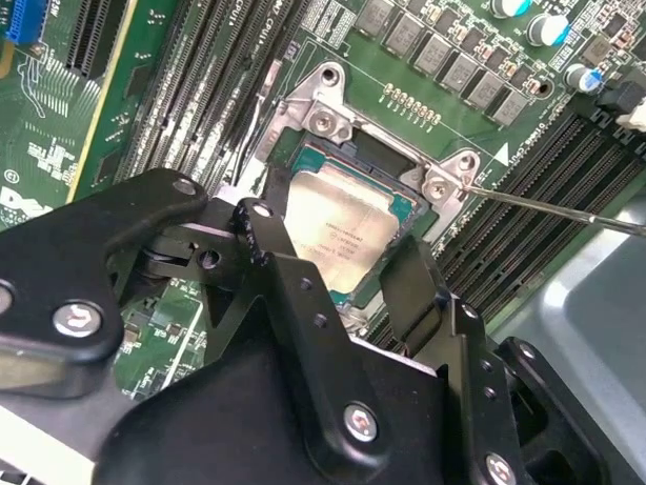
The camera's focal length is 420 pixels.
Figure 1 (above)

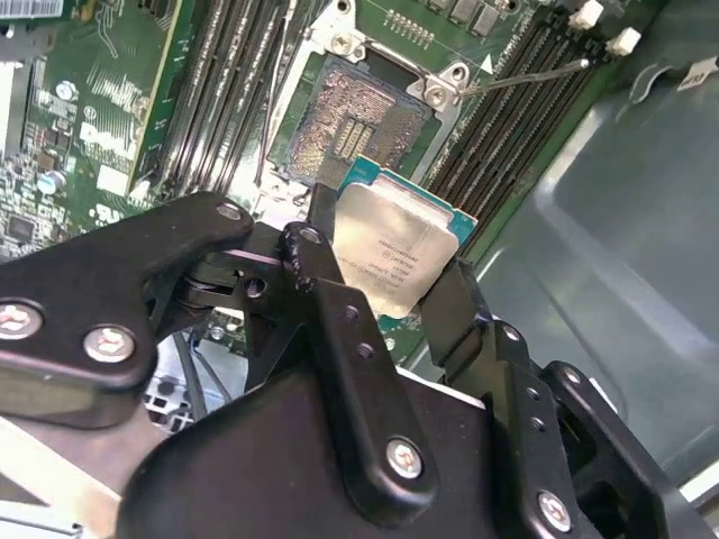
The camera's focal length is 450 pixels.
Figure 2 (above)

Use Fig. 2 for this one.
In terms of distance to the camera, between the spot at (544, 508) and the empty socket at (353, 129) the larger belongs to the empty socket at (353, 129).
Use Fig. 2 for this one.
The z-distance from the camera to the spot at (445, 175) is 9 inches.
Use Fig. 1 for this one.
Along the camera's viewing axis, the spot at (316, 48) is 5 inches out.
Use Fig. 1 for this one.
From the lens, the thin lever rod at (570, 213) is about 4 inches away.
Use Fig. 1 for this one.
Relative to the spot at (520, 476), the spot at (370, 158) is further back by 3 inches.
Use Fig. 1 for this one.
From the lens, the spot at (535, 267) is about 7 inches away.
